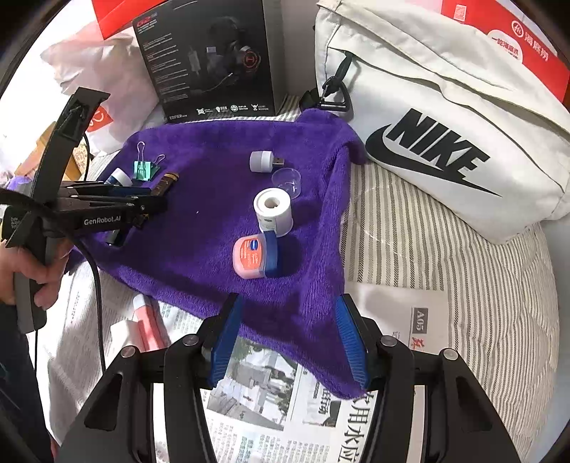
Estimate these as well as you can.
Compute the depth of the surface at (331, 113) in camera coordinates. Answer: about 20.3 centimeters
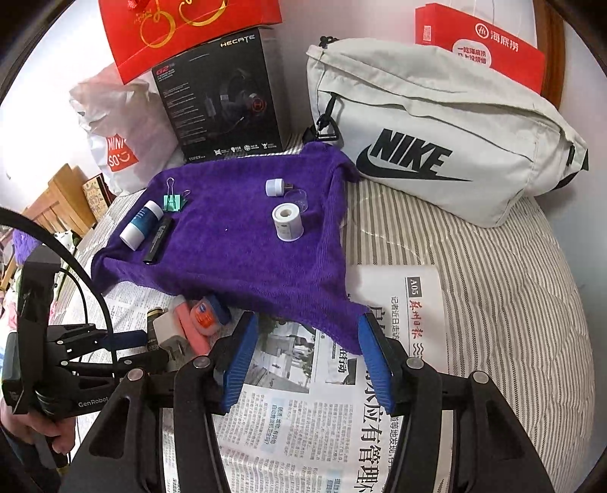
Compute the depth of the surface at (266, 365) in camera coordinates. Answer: about 18.2 centimeters
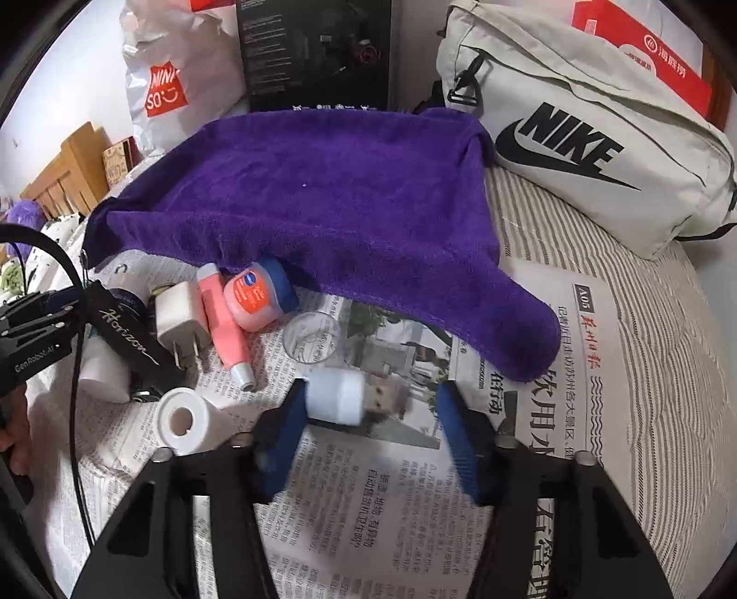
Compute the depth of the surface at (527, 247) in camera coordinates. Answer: about 18.0 centimeters
